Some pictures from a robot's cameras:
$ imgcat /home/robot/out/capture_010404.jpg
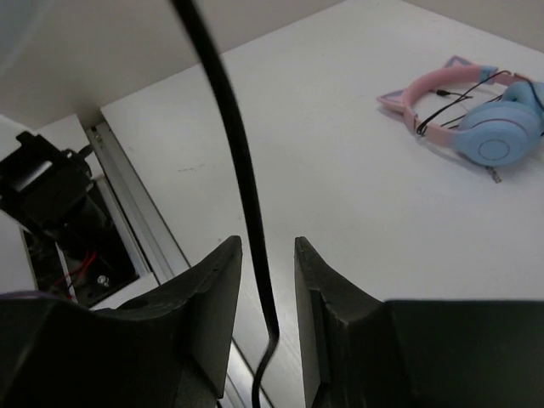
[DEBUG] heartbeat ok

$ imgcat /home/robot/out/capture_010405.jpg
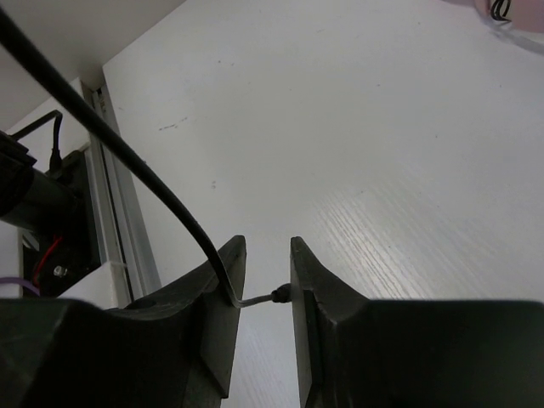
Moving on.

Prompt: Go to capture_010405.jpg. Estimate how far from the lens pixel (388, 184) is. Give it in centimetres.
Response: 25.1 centimeters

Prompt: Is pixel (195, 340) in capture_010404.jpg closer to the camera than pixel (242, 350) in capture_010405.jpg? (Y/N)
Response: Y

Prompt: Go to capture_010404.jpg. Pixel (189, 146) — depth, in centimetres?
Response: 52.6 centimeters

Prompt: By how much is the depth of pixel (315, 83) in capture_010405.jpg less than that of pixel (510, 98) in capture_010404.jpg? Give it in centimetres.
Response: 11.3 centimeters

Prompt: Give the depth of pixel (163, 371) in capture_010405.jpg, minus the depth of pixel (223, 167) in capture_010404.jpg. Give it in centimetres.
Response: -43.4 centimeters

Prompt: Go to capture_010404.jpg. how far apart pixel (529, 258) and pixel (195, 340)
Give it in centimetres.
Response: 41.1 centimeters

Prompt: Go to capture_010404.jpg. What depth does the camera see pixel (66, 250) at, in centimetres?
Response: 40.9 centimeters

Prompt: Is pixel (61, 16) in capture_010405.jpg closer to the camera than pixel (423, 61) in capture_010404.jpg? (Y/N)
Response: Y

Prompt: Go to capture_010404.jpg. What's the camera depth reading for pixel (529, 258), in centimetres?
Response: 35.8 centimeters

